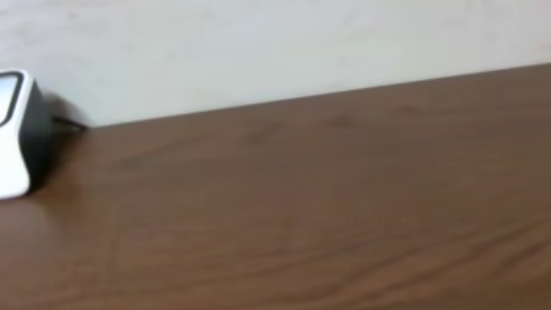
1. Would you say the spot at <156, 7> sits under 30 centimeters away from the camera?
No
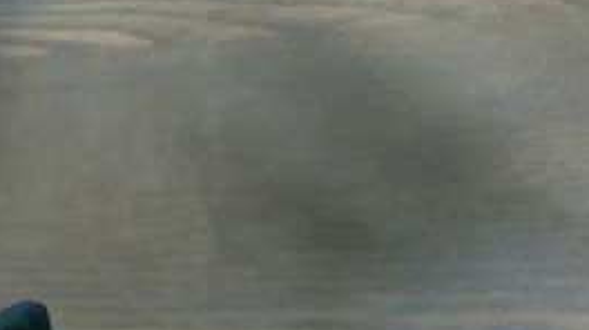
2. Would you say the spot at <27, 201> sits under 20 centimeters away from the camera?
No
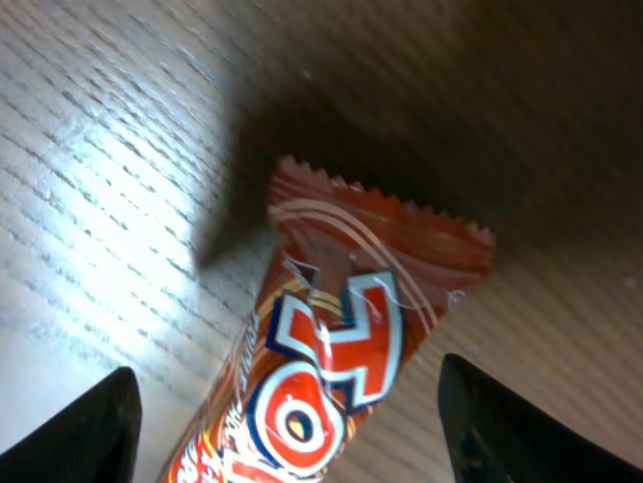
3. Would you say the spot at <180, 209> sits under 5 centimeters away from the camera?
No
